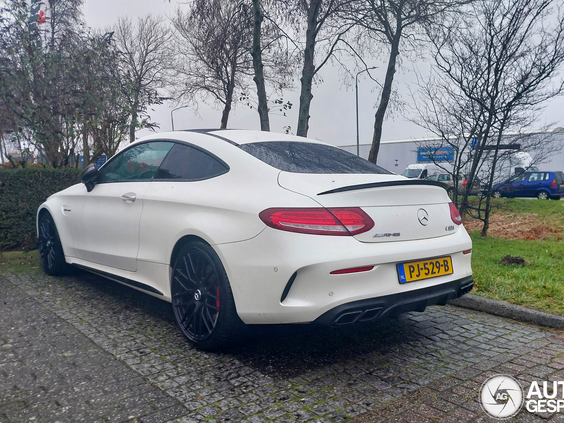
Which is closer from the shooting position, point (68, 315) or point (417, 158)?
point (68, 315)

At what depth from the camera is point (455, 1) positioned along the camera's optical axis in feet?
38.1

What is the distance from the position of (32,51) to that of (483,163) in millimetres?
8683

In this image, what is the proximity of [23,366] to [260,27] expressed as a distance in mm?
8665

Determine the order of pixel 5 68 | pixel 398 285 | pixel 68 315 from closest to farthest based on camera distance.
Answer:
pixel 398 285 < pixel 68 315 < pixel 5 68

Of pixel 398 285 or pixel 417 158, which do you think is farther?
pixel 417 158

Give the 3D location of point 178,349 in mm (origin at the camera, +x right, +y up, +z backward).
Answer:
(-741, -986, -3485)

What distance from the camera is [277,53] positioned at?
14533mm

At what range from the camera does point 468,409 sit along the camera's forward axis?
2605 millimetres

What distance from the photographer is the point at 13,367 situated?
3.14 m

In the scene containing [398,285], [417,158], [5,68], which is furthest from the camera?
[417,158]

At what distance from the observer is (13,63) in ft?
26.6

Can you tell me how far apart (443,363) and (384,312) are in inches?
27.2

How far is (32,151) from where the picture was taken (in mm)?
8675

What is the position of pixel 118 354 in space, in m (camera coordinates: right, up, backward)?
(-1.12, -0.98, -3.35)

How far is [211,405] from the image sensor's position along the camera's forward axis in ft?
8.70

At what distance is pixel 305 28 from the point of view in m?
12.3

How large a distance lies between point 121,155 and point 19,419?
277cm

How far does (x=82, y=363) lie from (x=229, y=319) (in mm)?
1015

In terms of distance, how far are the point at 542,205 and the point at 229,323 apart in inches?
530

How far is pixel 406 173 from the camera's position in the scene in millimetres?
25540

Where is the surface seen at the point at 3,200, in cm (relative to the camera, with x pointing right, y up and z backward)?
(-382, 16, -671)

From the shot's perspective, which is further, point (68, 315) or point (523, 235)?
point (523, 235)
